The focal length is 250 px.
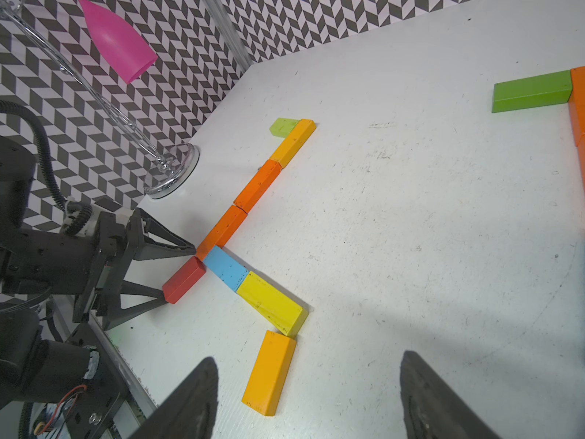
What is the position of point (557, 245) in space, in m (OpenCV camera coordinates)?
(0.200, 0.018, 0.185)

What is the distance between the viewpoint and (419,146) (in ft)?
0.974

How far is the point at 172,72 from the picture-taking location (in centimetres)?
67.1

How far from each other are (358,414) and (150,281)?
13.09 inches

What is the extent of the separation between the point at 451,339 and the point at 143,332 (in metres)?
0.347

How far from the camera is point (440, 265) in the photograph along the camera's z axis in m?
0.212

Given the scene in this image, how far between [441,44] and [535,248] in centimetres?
34.8

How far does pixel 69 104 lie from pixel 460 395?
29.85 inches

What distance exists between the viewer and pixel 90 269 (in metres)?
0.251

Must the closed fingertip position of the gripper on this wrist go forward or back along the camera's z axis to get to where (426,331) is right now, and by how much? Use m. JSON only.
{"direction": "forward", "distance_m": 0.096}

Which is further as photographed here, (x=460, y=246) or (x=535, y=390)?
(x=460, y=246)

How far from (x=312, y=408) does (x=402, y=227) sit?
0.172 meters

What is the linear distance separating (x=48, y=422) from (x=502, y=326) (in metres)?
0.488

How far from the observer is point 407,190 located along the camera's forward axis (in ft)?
0.882

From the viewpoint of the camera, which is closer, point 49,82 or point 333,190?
point 333,190

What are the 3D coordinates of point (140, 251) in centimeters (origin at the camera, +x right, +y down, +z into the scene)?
(-16.8, 3.3, 26.8)

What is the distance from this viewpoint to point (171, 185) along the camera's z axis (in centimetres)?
51.9

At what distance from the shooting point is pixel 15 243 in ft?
0.702

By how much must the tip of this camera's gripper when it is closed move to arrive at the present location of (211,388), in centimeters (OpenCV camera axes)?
(-3.4, 0.5, -0.4)

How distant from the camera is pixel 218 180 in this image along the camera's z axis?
1.481ft

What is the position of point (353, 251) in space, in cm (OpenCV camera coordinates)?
(6.4, 3.1, 25.5)

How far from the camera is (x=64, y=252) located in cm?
23.9

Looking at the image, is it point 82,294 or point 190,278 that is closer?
point 82,294

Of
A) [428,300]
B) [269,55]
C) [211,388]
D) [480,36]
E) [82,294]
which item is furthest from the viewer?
[269,55]

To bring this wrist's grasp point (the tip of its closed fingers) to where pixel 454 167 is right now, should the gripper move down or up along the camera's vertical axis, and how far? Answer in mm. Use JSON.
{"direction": "up", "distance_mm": 105}

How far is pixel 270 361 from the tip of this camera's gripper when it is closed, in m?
0.141

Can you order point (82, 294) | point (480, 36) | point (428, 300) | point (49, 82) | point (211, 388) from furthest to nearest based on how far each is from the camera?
1. point (49, 82)
2. point (480, 36)
3. point (82, 294)
4. point (428, 300)
5. point (211, 388)
